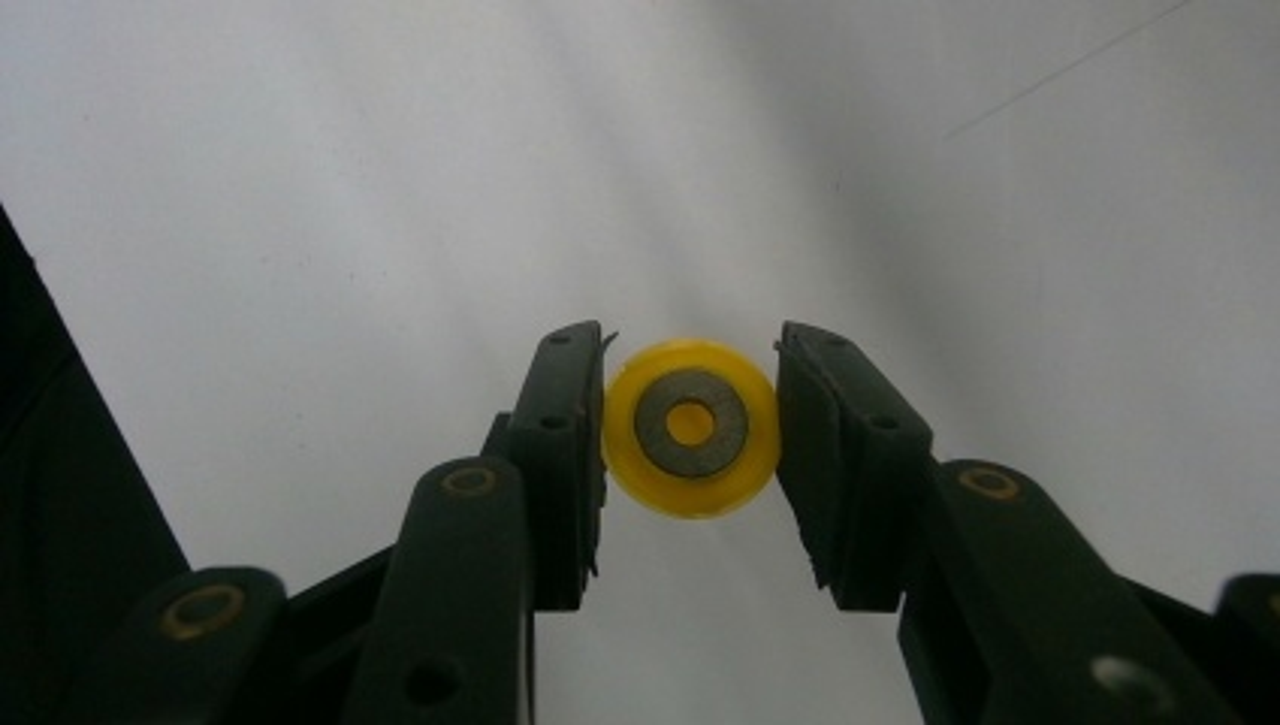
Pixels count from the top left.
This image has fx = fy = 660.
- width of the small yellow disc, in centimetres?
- 2.3 cm.
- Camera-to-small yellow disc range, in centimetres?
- 8.7 cm.
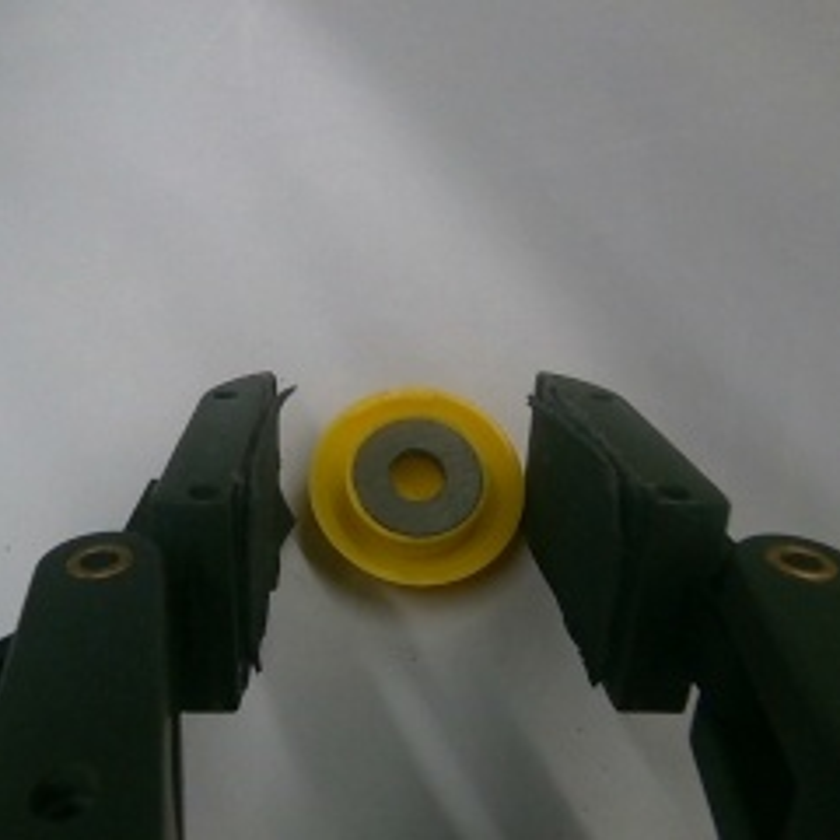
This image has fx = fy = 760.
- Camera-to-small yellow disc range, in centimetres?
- 9.4 cm.
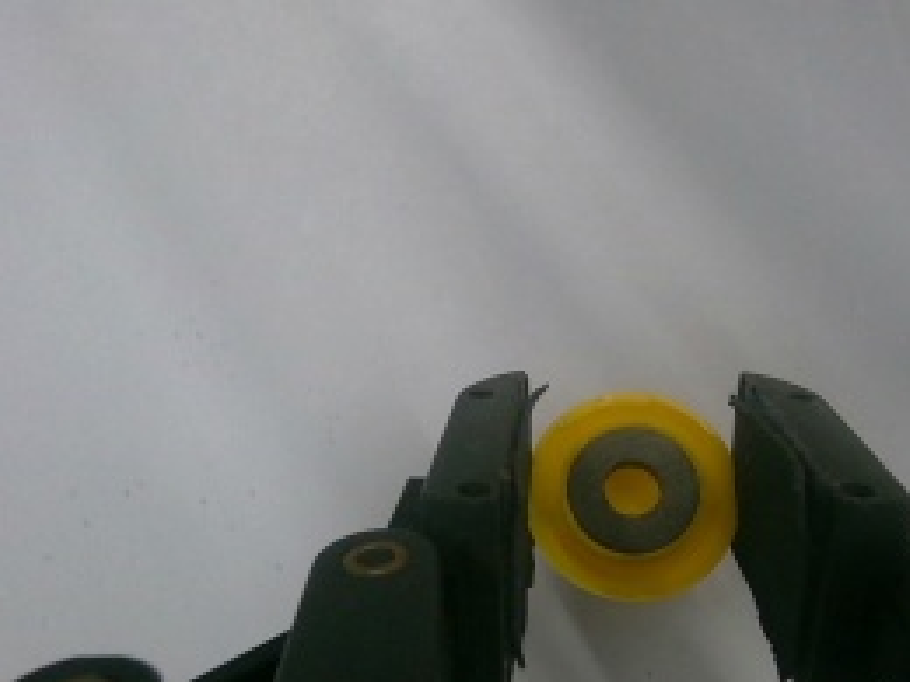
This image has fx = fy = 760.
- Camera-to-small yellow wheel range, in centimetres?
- 8.8 cm.
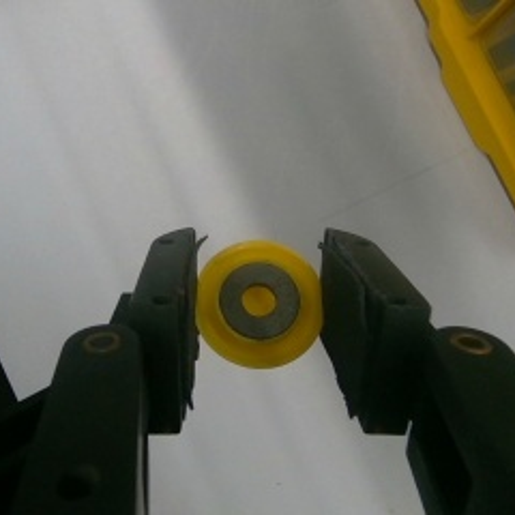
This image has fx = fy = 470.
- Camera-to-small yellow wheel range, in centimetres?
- 8.7 cm.
